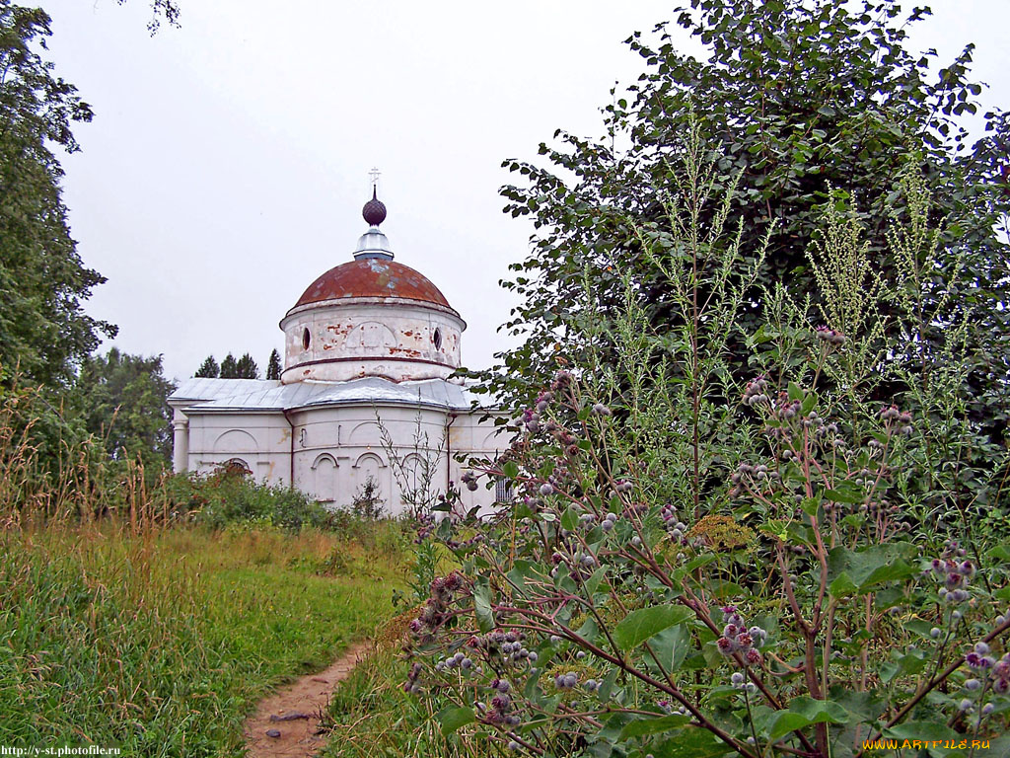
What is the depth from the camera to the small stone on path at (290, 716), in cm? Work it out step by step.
Edge pixels: (269, 718), (311, 715)
True size parallel to the image plane ≈ 26.4 cm
Size in pixels = sqrt((311 - 269)^2 + (718 - 715)^2) = 42 px
Focal length ≈ 740 px
Depth = focal length * true size / size in pixels = 740 * 26.4 / 42 = 465.1 cm
